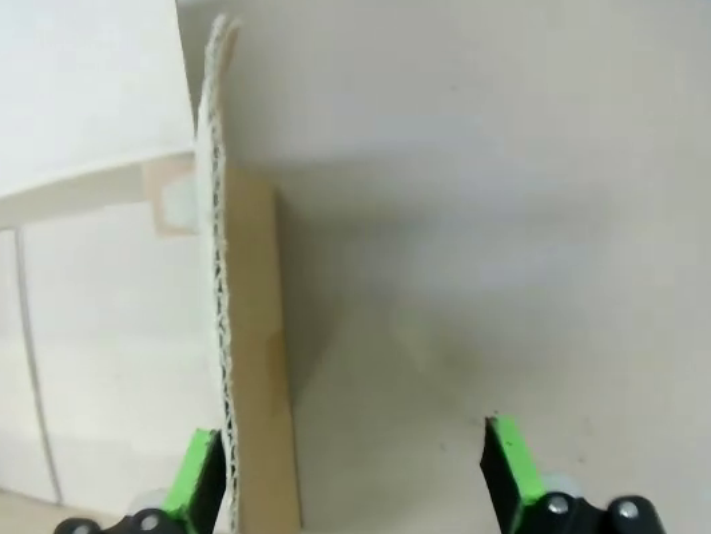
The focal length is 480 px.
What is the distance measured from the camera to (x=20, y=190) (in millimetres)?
214

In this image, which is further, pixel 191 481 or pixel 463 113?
pixel 463 113

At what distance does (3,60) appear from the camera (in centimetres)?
19.5

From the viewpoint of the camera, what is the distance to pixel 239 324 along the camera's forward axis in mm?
226

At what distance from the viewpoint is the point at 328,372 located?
298 mm

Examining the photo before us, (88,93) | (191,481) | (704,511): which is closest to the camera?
(191,481)

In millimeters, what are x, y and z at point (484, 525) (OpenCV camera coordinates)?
(89, 172, 285)

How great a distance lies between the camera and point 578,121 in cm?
27.5

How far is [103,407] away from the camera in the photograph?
319 mm

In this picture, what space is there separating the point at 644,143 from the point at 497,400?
0.193 m

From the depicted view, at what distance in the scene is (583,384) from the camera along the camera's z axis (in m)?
0.276

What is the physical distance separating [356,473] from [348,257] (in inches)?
5.54

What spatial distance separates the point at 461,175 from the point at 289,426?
19.1 centimetres

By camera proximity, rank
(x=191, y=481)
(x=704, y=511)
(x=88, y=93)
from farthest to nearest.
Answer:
(x=704, y=511) → (x=88, y=93) → (x=191, y=481)

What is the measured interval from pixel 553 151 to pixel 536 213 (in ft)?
0.135

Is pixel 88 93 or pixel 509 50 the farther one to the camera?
pixel 509 50

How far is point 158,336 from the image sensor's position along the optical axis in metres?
0.310

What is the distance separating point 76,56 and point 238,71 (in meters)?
0.126

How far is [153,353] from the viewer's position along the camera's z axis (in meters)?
0.311

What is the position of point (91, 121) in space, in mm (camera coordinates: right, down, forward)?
(-126, -72, 201)

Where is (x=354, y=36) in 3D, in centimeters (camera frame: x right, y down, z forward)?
(0.1, -15.1, 29.2)

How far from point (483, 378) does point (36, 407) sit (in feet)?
1.153
